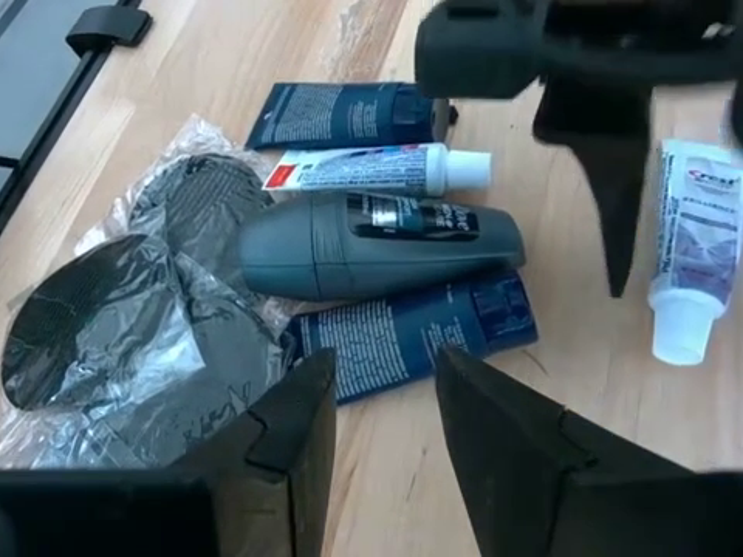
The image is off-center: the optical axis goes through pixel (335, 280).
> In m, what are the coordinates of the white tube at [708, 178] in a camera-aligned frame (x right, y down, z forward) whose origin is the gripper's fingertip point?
[0.137, -0.060, 0.089]
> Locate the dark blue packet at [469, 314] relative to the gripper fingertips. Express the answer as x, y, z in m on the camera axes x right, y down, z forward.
[0.036, -0.007, 0.070]
